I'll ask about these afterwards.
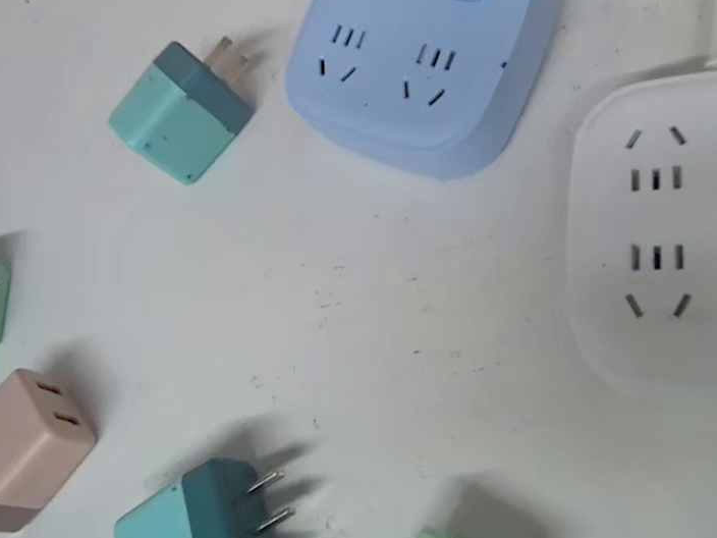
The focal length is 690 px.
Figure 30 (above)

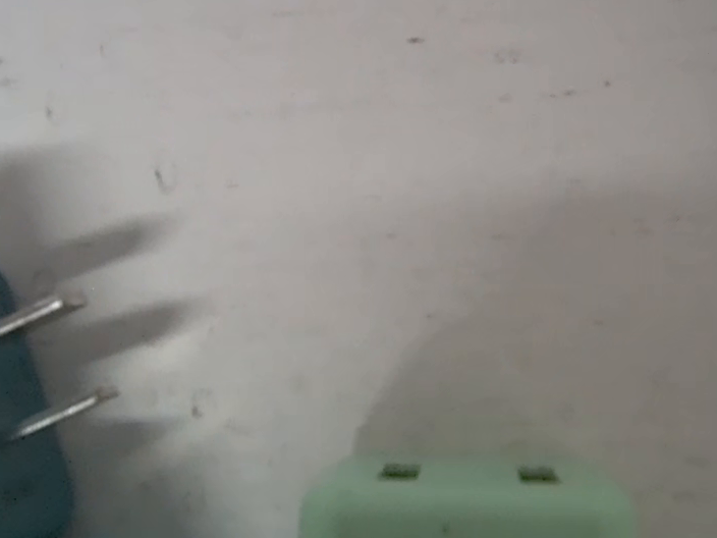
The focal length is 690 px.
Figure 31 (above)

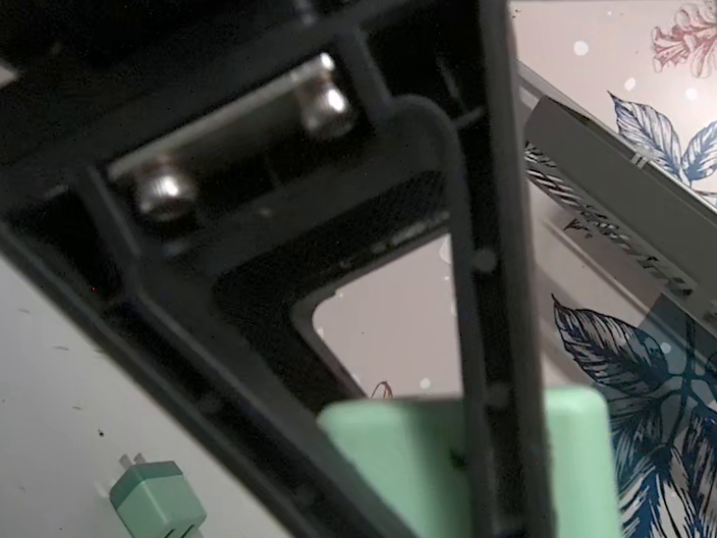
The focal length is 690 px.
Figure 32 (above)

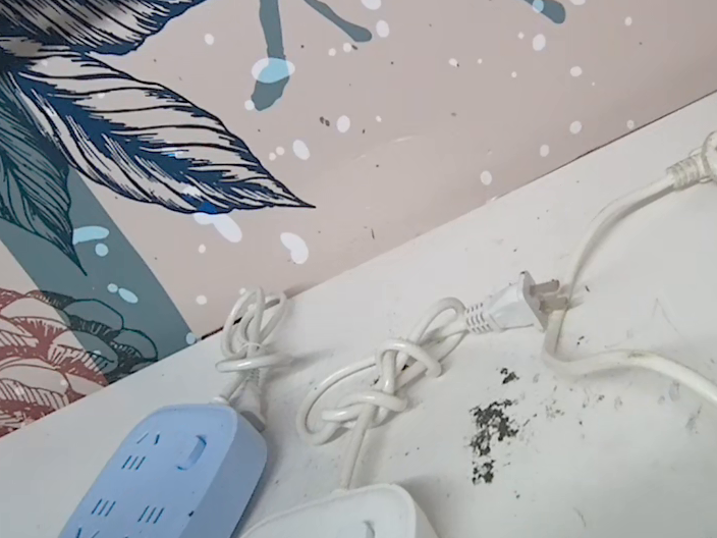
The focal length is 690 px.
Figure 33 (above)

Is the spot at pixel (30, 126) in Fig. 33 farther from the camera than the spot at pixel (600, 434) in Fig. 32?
yes
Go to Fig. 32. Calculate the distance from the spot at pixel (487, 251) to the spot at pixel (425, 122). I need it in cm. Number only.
1.6
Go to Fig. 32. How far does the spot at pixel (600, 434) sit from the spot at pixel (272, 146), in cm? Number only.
5.4
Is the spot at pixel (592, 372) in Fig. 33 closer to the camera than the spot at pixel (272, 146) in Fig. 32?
no
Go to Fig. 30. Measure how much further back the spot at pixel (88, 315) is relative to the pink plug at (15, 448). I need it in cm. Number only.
4.7
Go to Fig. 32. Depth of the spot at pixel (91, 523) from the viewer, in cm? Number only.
44.4
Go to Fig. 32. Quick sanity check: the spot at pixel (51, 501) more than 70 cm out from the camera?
no
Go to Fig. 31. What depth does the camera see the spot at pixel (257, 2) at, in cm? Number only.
11.1
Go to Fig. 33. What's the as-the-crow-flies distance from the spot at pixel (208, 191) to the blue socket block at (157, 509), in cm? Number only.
26.0
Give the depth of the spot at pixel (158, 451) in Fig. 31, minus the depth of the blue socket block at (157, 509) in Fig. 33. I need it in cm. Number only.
-25.3
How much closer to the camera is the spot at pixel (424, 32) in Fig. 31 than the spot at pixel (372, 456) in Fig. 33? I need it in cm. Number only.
25.7
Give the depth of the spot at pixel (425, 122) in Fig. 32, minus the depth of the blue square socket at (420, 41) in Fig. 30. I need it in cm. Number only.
-18.3
